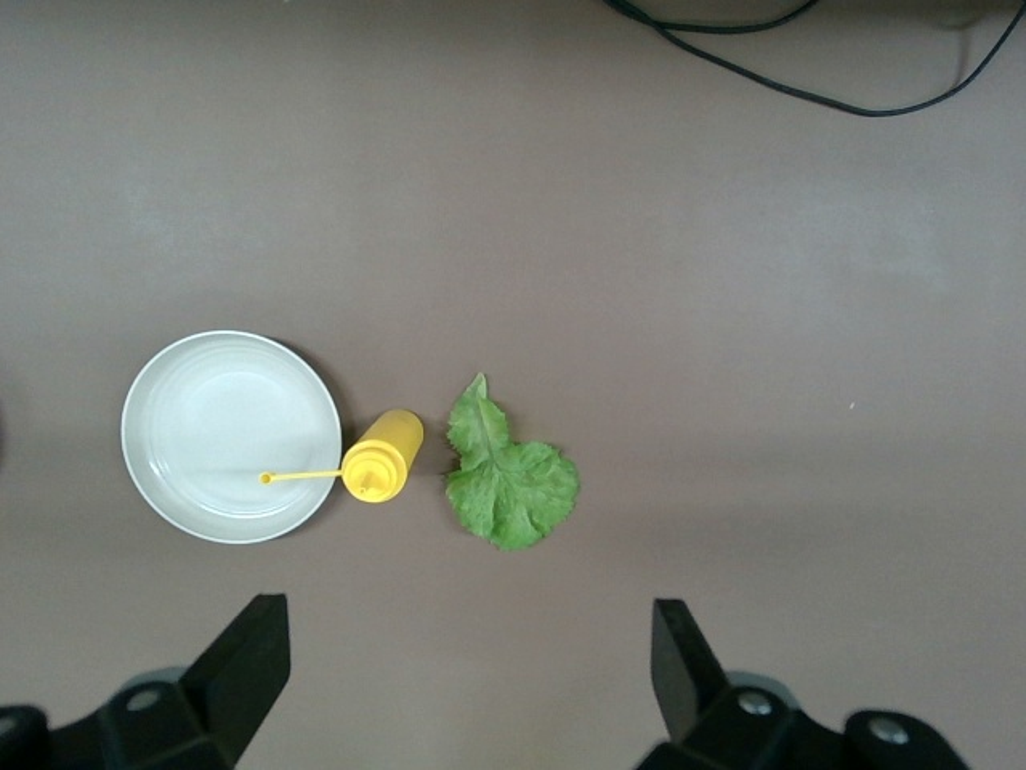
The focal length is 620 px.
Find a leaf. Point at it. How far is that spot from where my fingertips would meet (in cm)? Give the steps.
Where the fingertips would meet: at (476, 613), depth ≈ 16.4 cm
Leaf: at (510, 490), depth ≈ 59.0 cm
Ahead = object depth − fingertip depth = 59.0 − 16.4 = 42.6 cm
Right of the fingertips ≈ 0.5 cm
Down from the fingertips ≈ 3.7 cm
Total distance = √(ahead² + right² + down²) = √(42.6² + 0.5² + 3.7²) = 42.8 cm
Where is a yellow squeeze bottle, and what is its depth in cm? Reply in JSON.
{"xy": [375, 464], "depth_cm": 44.3}
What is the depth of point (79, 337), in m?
0.571
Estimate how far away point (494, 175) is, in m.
0.564
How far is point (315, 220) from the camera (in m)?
0.564
